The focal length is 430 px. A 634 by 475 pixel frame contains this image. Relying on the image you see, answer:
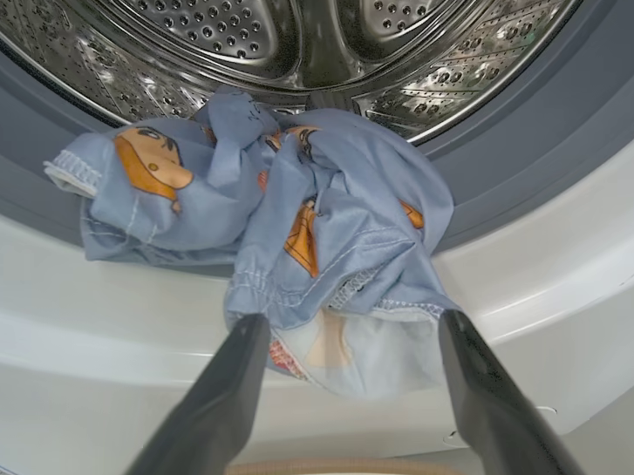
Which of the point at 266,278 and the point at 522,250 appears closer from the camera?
the point at 266,278

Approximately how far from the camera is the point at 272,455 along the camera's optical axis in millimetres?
344

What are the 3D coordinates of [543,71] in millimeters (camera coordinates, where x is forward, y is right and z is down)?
(190, 106, -78)

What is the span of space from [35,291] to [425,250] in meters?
0.174

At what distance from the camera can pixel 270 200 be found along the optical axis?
0.175 meters

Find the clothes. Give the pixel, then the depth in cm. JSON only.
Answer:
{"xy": [331, 241], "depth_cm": 17.1}

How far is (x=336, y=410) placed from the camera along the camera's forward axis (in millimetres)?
297

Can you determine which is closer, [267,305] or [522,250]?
[267,305]

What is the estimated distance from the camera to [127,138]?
5.52 inches

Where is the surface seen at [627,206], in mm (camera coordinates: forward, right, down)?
(192, 151, -15)

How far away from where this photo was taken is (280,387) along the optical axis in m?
0.256

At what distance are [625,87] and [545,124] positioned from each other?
0.112 ft

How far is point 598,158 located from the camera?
0.169 m

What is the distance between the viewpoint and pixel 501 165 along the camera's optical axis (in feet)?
0.604

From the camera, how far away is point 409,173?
0.193 metres

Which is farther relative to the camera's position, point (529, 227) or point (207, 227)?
point (529, 227)

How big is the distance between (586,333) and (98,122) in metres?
0.300

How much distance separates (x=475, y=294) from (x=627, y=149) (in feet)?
0.346
